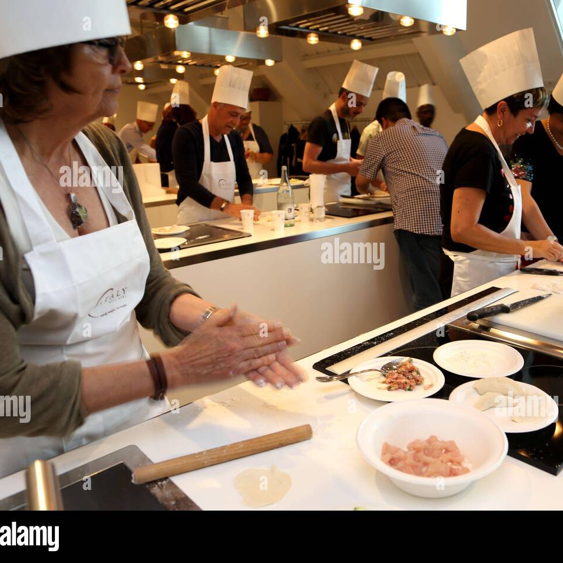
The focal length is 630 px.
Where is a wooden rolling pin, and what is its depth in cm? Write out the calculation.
Location: (221, 453)
Endpoints: (132, 478), (311, 430)
Apparent size = √((311 - 132)² + (478 - 430)²) = 185 px
Actual size ≈ 29.8 cm
Distance = focal length × actual size / apparent size = 630 × 29.8 / 185 = 101.5 cm
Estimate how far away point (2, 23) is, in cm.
97.2
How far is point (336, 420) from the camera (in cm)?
114.7
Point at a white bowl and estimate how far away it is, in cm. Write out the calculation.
Location: (443, 427)
Endpoints: (359, 434), (506, 450)
Apparent size = √((506 - 359)² + (450 - 434)²) = 148 px
Actual size ≈ 24.5 cm
Distance = focal length × actual size / apparent size = 630 × 24.5 / 148 = 104.3 cm
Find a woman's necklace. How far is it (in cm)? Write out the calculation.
Location: (74, 204)
Endpoints: (16, 125), (84, 223)
Apparent size = √((84 - 16)² + (223 - 125)²) = 119 px
Actual size ≈ 22.1 cm
Distance = focal length × actual size / apparent size = 630 × 22.1 / 119 = 117.0 cm
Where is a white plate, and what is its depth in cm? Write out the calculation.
Location: (504, 420)
Endpoints: (449, 395), (556, 417)
Apparent size = √((556 - 449)² + (417 - 395)²) = 109 px
Actual size ≈ 20.0 cm
Distance = focal length × actual size / apparent size = 630 × 20.0 / 109 = 115.6 cm
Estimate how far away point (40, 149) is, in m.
1.125
